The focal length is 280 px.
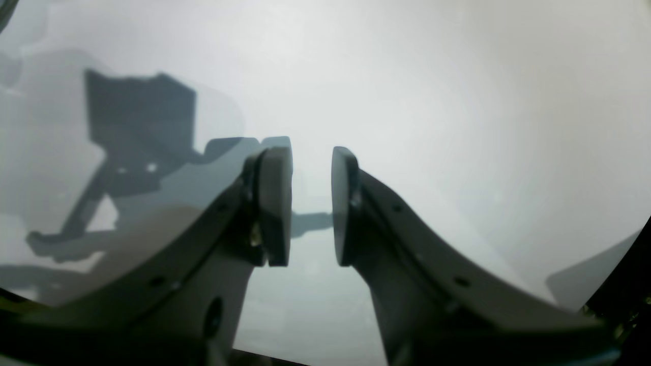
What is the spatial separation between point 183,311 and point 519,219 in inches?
11.07

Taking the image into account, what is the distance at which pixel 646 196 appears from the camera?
1.033 feet

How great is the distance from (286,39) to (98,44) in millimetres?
79

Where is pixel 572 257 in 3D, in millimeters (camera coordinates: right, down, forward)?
(276, 84, 309)

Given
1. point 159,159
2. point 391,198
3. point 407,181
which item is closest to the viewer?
point 391,198

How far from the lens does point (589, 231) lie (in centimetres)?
29.8

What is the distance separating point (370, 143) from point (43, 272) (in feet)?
0.634

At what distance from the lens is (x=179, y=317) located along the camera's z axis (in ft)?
0.182

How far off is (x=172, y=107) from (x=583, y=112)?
29.6 cm

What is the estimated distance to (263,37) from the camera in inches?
5.22

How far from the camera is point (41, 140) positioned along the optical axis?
0.122 m

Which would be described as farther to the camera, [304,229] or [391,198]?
[304,229]

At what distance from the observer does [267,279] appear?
19.4 cm

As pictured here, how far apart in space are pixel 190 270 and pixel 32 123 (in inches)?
4.82

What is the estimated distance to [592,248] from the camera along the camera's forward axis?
31.7 centimetres

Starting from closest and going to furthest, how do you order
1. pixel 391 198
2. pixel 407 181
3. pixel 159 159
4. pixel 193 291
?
pixel 193 291
pixel 391 198
pixel 159 159
pixel 407 181

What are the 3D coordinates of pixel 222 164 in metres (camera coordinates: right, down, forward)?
(-0.056, -0.010, 0.151)

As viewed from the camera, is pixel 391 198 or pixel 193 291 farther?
pixel 391 198

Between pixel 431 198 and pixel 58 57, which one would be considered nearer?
pixel 58 57

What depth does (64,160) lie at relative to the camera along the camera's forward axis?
128 mm

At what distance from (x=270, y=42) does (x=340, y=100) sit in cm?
4.7

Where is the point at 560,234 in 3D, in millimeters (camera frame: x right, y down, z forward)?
(238, 51, 281)

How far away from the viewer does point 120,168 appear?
136 millimetres
